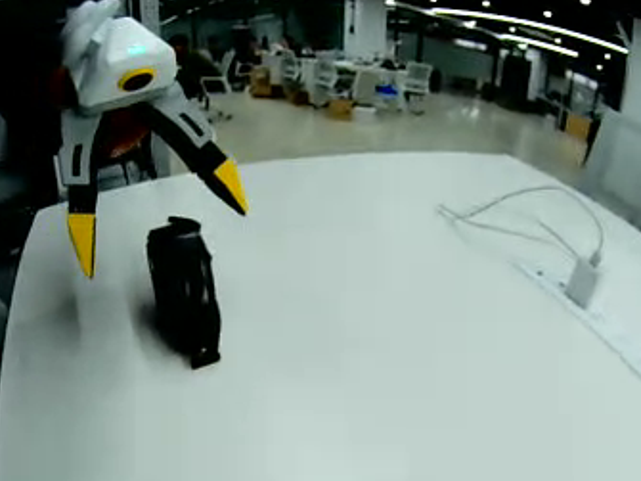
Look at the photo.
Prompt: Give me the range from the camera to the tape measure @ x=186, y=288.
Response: 290 mm

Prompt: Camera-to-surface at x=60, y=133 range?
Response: 261 mm

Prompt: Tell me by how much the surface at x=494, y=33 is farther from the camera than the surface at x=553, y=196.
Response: 4092 mm

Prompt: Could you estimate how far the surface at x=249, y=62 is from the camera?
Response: 5037 mm

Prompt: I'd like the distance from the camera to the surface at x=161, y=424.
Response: 228 mm

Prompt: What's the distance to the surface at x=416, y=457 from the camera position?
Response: 227 mm

